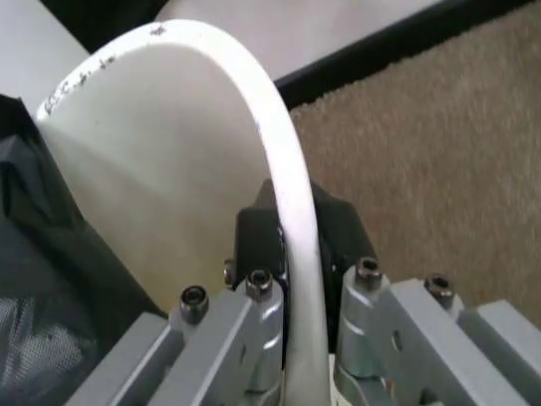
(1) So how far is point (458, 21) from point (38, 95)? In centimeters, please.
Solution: 57.8cm
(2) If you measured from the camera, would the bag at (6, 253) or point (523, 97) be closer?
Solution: The bag at (6, 253)
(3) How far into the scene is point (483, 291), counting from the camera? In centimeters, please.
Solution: 35.0cm
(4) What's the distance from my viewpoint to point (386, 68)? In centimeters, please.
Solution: 47.3cm
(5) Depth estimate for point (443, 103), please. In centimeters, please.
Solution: 42.8cm
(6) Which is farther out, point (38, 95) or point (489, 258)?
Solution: Point (38, 95)
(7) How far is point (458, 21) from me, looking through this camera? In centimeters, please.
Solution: 43.9cm
